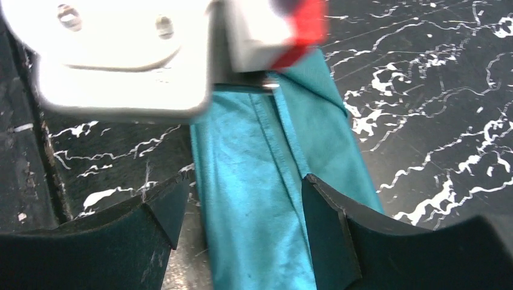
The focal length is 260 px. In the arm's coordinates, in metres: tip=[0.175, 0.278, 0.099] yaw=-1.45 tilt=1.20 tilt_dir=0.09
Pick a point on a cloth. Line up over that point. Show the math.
Cloth: pixel (273, 137)
Going straight down, the gripper lands at: (237, 198)
Gap right in the picture ≈ 0.032 m
Gap up in the picture ≈ 0.057 m
Picture right, in the arm's axes = (cos(yaw), sin(yaw)) = (cos(-1.45), sin(-1.45)) = (0.121, -0.993)
Picture up, in the arm's axes = (-sin(yaw), cos(yaw)) = (0.993, 0.121)
Move = gap right × picture right + gap up × picture up = 0.032 × (0.121, -0.993) + 0.057 × (0.993, 0.121) = (0.060, -0.025) m
Goal = tip + move = (0.175, 0.278) + (0.060, -0.025) = (0.235, 0.253) m
Length of the move = √(0.060² + (-0.025)²) = 0.065 m
Already lined up (within 0.02 m)? 0.065 ≥ 0.02, so no
